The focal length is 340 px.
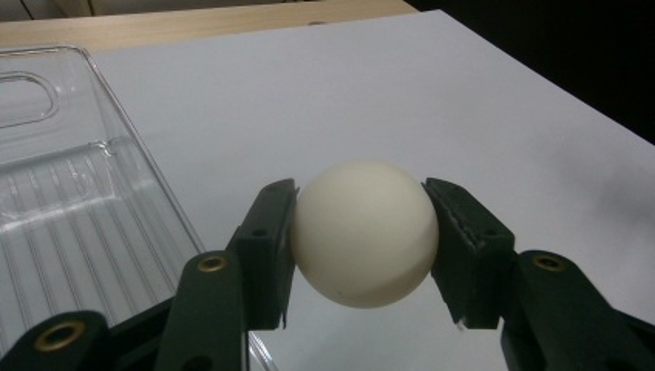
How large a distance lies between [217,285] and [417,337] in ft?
0.585

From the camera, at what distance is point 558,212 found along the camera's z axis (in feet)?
1.034

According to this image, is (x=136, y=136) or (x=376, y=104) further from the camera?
(x=376, y=104)

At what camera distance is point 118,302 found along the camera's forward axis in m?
0.177

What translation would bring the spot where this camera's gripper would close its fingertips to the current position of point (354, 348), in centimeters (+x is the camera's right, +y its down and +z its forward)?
(0.6, 8.6, 7.9)

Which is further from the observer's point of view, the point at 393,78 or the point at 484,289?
the point at 393,78

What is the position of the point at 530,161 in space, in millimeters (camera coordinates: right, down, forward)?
(217, -26, 357)

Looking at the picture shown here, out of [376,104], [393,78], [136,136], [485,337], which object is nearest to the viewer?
[136,136]

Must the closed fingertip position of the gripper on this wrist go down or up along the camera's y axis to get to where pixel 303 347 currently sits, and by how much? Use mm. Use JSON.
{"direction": "down", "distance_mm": 82}

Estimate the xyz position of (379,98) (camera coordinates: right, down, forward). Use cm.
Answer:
(5.6, -9.5, 36.3)

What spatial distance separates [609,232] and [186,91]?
411 mm

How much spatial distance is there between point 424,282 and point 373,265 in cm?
17.2

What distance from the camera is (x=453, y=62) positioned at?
0.465m

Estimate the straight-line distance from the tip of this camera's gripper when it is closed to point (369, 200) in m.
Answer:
0.046

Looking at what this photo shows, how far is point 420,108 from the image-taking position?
37.0cm

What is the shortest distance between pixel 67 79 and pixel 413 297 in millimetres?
250

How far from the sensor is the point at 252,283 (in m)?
0.074

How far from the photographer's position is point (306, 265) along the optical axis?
8.4 centimetres

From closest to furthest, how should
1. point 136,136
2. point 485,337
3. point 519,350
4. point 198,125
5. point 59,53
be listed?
point 519,350
point 136,136
point 59,53
point 485,337
point 198,125

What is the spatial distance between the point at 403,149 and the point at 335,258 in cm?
25.5

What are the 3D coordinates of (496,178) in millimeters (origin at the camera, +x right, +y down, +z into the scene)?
(164, -7, 325)

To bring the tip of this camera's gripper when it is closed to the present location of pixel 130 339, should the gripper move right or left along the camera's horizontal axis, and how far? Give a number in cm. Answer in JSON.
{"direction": "left", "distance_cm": 4.6}

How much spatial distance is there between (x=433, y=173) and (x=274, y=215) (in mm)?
252

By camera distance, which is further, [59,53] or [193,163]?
[193,163]

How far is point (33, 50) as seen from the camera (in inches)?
6.97

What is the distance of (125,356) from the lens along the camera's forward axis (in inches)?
2.37

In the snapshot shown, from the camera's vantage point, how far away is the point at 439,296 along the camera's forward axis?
0.745 feet
